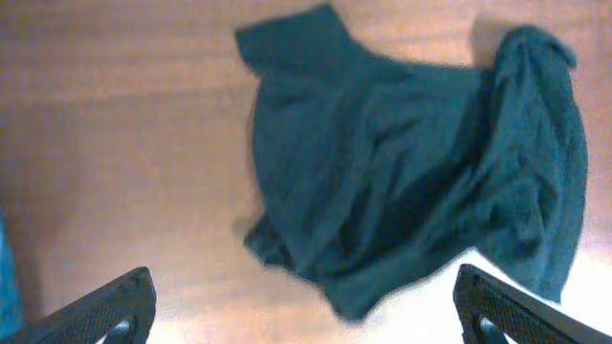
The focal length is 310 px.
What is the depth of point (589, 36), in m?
0.42
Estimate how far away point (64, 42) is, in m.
0.37
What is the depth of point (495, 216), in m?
0.40
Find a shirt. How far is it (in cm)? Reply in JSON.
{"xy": [411, 162], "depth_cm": 39.9}
